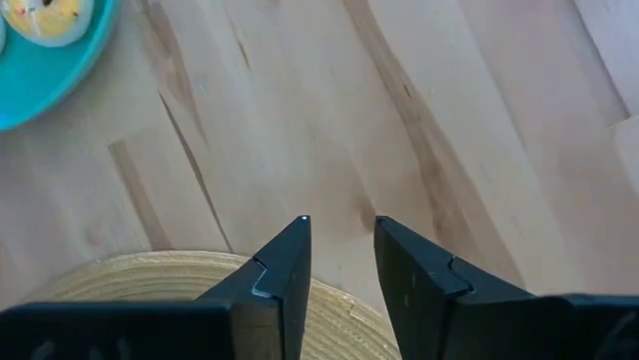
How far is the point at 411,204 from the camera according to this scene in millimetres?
183

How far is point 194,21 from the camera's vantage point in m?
0.188

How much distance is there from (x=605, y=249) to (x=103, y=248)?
28.9 cm

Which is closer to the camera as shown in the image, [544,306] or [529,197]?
[544,306]

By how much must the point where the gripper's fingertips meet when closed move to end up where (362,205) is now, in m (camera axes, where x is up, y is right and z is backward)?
(0.004, 0.015, -0.076)

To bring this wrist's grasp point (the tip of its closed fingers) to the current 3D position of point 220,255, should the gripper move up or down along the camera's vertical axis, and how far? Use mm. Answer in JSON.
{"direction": "down", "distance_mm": 25}

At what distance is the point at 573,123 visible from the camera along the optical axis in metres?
0.175

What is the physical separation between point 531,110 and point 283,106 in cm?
13.7

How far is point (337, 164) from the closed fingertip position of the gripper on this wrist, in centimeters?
8.1

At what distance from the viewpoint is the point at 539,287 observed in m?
0.179

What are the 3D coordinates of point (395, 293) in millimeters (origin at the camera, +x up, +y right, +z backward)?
(-30, 21, -86)

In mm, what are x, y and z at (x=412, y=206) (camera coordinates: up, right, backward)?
(-15, 54, -183)

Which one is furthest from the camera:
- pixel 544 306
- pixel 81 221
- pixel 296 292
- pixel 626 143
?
pixel 81 221

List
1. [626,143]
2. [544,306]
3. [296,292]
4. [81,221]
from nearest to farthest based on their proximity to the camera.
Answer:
[544,306] → [296,292] → [626,143] → [81,221]

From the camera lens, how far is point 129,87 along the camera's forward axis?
19.2 cm

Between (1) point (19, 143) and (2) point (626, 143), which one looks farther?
(1) point (19, 143)

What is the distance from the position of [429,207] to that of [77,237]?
8.32 inches

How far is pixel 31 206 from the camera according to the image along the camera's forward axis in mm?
199

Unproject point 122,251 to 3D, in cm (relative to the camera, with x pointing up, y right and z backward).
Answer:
(-4.3, -11.8, -19.6)

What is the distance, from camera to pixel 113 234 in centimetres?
19.6

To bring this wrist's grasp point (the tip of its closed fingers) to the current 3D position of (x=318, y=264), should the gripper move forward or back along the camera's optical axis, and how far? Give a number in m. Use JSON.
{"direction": "forward", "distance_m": 0.078}

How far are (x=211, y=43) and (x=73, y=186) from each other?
121 millimetres

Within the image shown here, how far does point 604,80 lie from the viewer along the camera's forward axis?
0.173 m

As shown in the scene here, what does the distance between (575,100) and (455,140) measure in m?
0.067

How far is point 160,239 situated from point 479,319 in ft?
0.611

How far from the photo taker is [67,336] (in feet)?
0.110
